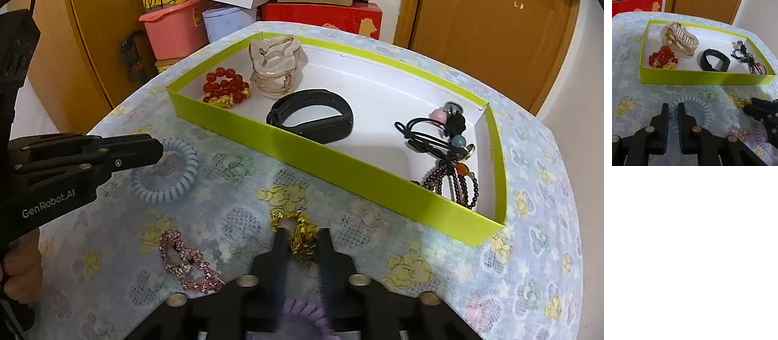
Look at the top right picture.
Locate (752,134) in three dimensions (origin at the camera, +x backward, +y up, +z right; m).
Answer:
(-0.153, -0.080, 0.094)

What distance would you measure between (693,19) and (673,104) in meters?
0.321

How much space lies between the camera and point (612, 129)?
0.101 meters

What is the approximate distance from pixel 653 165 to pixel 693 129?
0.068 m

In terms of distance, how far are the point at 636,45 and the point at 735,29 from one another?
0.377 metres

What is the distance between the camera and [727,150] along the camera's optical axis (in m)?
0.065

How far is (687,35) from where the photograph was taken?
19.9cm

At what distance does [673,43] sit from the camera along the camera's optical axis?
191mm

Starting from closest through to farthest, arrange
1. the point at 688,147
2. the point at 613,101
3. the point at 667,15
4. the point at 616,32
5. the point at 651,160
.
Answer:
the point at 688,147 < the point at 651,160 < the point at 613,101 < the point at 616,32 < the point at 667,15

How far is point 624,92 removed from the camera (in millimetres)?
134

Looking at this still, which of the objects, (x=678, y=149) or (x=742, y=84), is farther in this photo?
(x=742, y=84)

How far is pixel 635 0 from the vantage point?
1.603ft

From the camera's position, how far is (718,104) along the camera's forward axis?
169 millimetres

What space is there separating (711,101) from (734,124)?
49 millimetres

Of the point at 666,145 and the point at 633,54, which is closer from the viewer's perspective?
the point at 666,145

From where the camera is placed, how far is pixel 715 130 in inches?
5.60

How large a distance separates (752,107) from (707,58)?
0.126m

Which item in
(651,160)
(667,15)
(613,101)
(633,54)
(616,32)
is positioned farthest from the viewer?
(667,15)

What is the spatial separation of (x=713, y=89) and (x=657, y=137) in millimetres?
127

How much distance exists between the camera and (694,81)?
168 mm

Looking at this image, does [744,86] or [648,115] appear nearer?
[648,115]

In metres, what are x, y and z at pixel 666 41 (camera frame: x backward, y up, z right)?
(-0.200, 0.076, -0.051)

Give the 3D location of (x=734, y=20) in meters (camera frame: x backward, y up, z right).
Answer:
(-1.295, 0.793, 0.559)
